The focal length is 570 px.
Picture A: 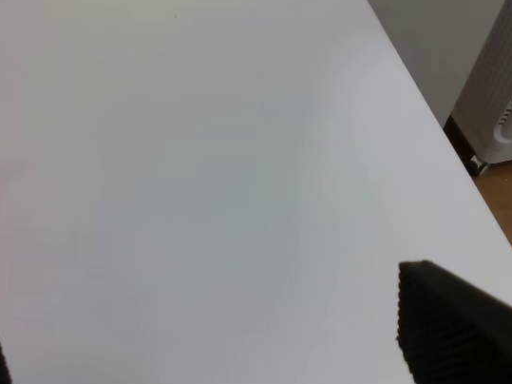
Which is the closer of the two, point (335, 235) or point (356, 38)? point (335, 235)
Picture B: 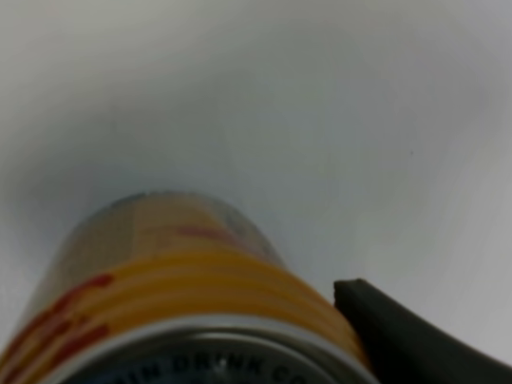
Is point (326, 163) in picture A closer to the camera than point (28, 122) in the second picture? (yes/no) No.
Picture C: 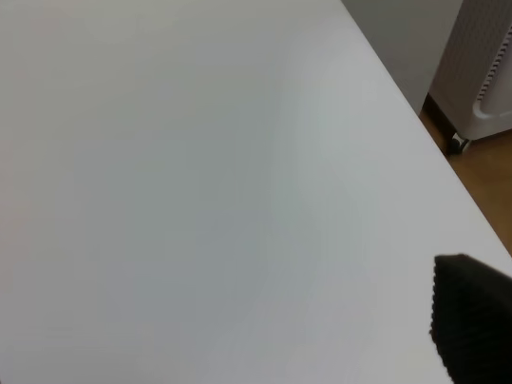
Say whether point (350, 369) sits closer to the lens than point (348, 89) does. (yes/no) Yes.
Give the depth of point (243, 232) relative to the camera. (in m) 0.392
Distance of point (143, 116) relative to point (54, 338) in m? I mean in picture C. 0.194
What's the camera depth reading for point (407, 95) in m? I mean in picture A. 0.484
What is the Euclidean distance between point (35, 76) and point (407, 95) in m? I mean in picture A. 0.318
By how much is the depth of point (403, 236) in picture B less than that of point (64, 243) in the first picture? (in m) 0.223
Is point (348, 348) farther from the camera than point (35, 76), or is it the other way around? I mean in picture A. point (35, 76)
